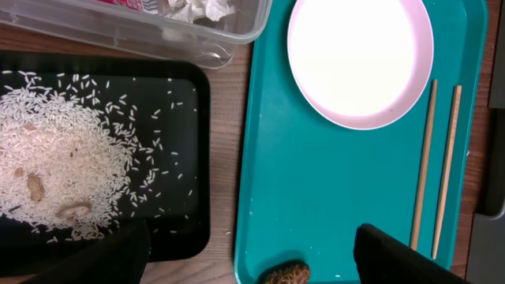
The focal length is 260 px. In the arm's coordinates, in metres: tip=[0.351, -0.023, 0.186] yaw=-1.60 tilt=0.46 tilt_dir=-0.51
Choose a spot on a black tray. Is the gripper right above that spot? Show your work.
Black tray: pixel (28, 255)
Where the gripper would land: (213, 163)
Offset right in the picture ≈ -0.175 m
Offset up in the picture ≈ -0.084 m
Picture right, in the arm's axes = (cos(yaw), sin(yaw)) = (cos(-1.60), sin(-1.60)) = (-0.029, -1.000)
Picture up, in the arm's axes = (-sin(yaw), cos(yaw)) = (1.000, -0.029)
Move = offset right × picture right + offset up × picture up = -0.175 × (-0.029, -1.000) + (-0.084) × (1.000, -0.029) = (-0.079, 0.177) m
Goal = tip + move = (0.351, -0.023) + (-0.079, 0.177) = (0.272, 0.154) m
Length of the move = √((-0.079)² + 0.177²) = 0.194 m
Lined up (within 0.02 m)? 0.194 ≥ 0.02, so no
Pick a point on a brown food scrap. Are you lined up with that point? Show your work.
Brown food scrap: pixel (34, 184)
Where the gripper would land: (213, 163)
Offset right in the picture ≈ -0.168 m
Offset up in the picture ≈ -0.016 m
Picture right, in the arm's axes = (cos(yaw), sin(yaw)) = (cos(-1.60), sin(-1.60)) = (-0.029, -1.000)
Picture up, in the arm's axes = (-sin(yaw), cos(yaw)) = (1.000, -0.029)
Move = offset right × picture right + offset up × picture up = -0.168 × (-0.029, -1.000) + (-0.016) × (1.000, -0.029) = (-0.011, 0.168) m
Goal = tip + move = (0.351, -0.023) + (-0.011, 0.168) = (0.340, 0.145) m
Length of the move = √((-0.011)² + 0.168²) = 0.168 m
Lined up (within 0.02 m)? 0.168 ≥ 0.02, so no
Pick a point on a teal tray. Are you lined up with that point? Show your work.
Teal tray: pixel (328, 181)
Where the gripper would land: (213, 163)
Offset right in the picture ≈ 0.140 m
Offset up in the picture ≈ -0.023 m
Picture right, in the arm's axes = (cos(yaw), sin(yaw)) = (cos(-1.60), sin(-1.60)) = (-0.029, -1.000)
Picture up, in the arm's axes = (-sin(yaw), cos(yaw)) = (1.000, -0.029)
Move = offset right × picture right + offset up × picture up = 0.140 × (-0.029, -1.000) + (-0.023) × (1.000, -0.029) = (-0.027, -0.139) m
Goal = tip + move = (0.351, -0.023) + (-0.027, -0.139) = (0.324, -0.162) m
Length of the move = √((-0.027)² + (-0.139)²) = 0.142 m
Lined up (within 0.02 m)? 0.142 ≥ 0.02, so no
